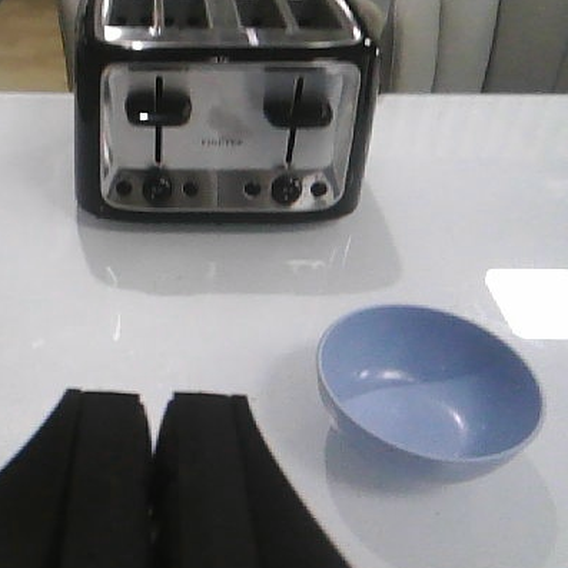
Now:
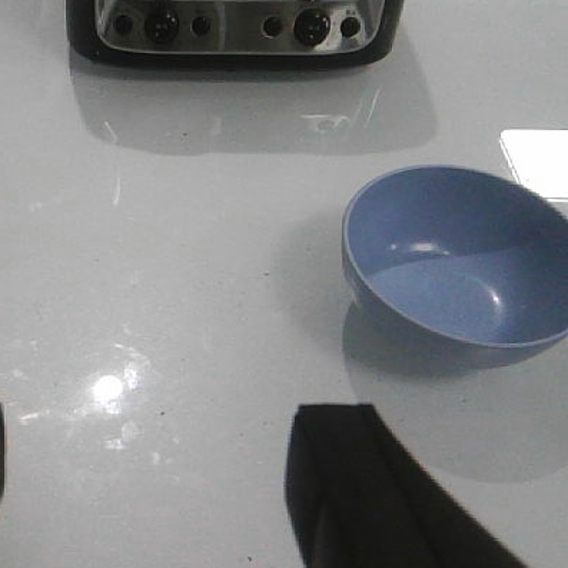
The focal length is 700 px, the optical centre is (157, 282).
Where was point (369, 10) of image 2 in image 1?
[335, 176]
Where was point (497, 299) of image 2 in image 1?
[459, 421]
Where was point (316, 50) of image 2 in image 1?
[292, 208]
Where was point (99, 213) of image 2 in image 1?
[102, 347]
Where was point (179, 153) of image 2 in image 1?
[173, 295]
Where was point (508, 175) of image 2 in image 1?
[466, 313]
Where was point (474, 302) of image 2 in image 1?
[438, 423]
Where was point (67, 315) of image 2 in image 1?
hidden
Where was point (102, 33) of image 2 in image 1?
[105, 195]
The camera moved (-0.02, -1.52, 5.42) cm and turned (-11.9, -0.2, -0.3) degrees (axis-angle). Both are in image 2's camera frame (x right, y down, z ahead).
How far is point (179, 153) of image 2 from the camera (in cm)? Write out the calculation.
In image 1: (173, 295)
Lens distortion: small
Without the rotation = (173, 295) rotated by (11.9, 0.2, 0.3) degrees = (176, 148)
Parallax in y = 148 - 153 = -5 px, too small to triangulate
Estimated depth ≈ 52.4 cm
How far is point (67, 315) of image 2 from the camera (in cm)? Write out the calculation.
In image 1: hidden, so can't triangulate
Estimated depth ≈ 42.4 cm
